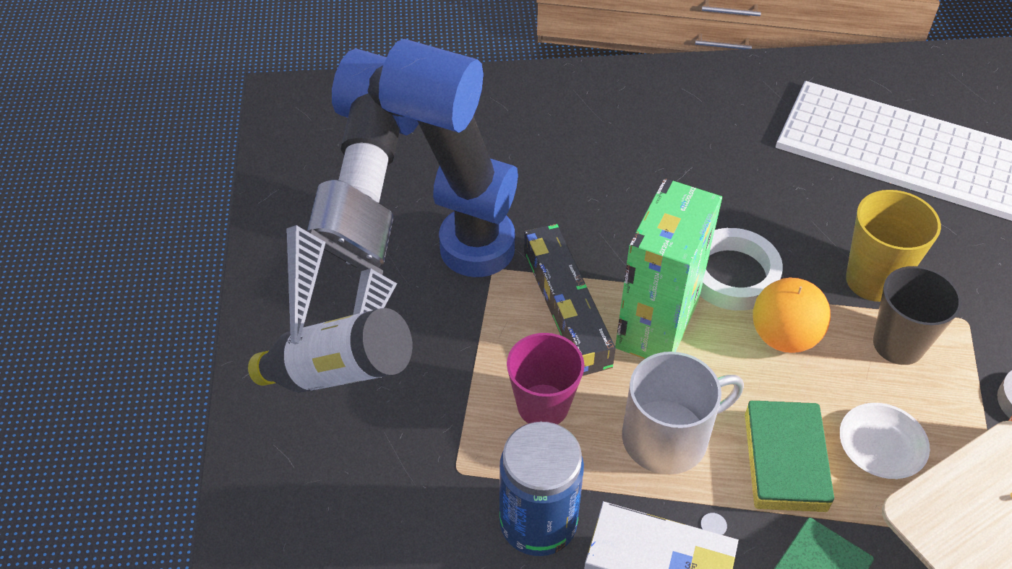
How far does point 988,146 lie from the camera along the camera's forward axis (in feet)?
4.48

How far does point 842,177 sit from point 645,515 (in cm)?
58.4

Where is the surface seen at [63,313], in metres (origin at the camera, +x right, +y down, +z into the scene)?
(-0.904, 0.058, 2.229)

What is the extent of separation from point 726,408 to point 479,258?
0.32 meters

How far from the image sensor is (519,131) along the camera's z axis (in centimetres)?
140.5

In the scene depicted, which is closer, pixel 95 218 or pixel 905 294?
pixel 905 294

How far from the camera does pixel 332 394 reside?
114.7 cm

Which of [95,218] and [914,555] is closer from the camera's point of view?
[914,555]

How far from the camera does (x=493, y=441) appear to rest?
3.644 feet

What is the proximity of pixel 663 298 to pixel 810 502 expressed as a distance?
24.1 centimetres

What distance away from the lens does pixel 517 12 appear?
2.87 metres

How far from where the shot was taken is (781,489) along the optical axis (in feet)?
3.44

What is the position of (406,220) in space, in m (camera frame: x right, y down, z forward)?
(-0.119, -0.077, 1.305)

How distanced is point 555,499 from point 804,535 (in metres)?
0.24

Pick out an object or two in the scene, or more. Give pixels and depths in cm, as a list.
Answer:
- bowl (884, 440): 110.9 cm

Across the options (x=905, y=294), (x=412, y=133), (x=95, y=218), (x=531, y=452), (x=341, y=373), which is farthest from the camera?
(x=95, y=218)

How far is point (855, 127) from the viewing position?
1391mm

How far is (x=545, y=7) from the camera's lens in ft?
8.35
